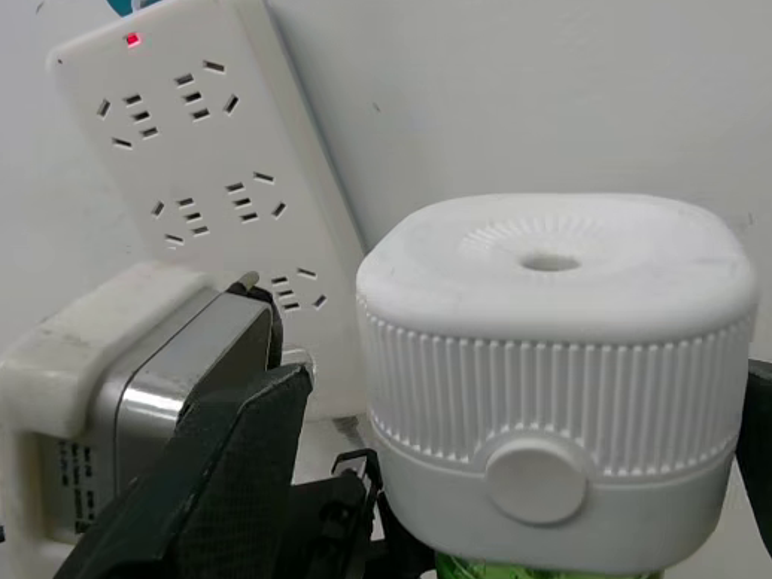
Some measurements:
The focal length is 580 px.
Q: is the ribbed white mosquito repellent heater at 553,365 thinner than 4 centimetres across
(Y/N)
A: N
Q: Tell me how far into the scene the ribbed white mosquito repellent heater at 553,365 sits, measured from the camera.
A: 6.8 centimetres, roughly.
